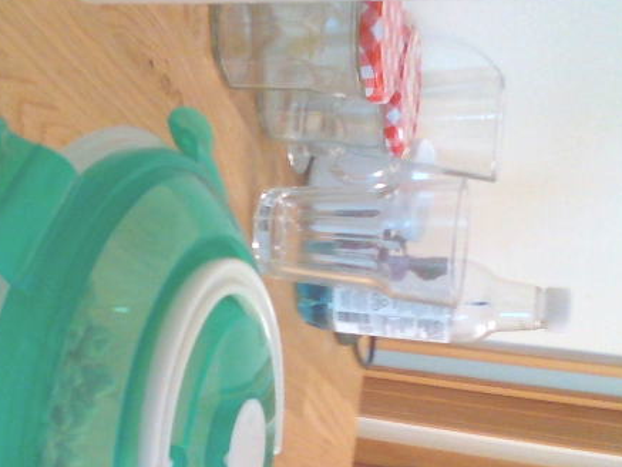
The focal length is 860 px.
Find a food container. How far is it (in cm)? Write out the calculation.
Pixel: (336, 50)
Edges: (215, 51), (402, 51)
Size in the image = 402 - 215 = 187 px
Actual size ≈ 10.6 cm
Depth = focal length · actual size / size in the image = 860 · 10.6 / 187 = 48.7 cm
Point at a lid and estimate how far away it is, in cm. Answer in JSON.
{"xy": [380, 22], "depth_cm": 44.2}
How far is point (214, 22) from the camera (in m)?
0.479
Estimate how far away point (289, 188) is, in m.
0.588
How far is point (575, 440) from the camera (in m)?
1.703
